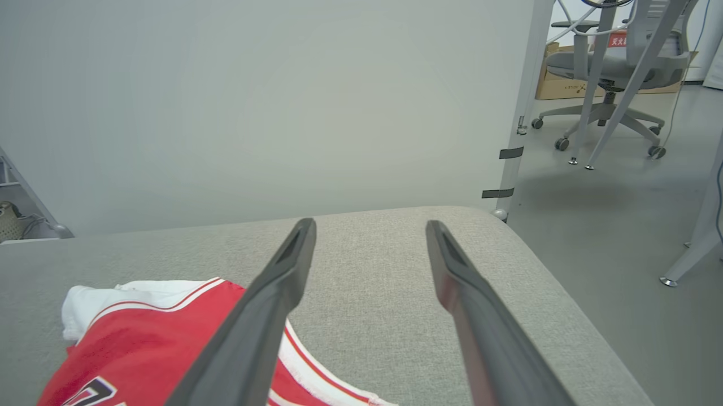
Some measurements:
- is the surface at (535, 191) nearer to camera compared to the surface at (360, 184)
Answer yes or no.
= No.
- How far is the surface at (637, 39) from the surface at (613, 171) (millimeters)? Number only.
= 554
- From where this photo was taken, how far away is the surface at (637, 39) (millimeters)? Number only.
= 1074
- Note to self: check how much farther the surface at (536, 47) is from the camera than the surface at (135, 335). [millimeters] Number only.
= 228
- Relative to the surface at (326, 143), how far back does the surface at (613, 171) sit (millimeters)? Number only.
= 669
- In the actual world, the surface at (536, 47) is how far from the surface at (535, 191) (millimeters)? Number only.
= 880
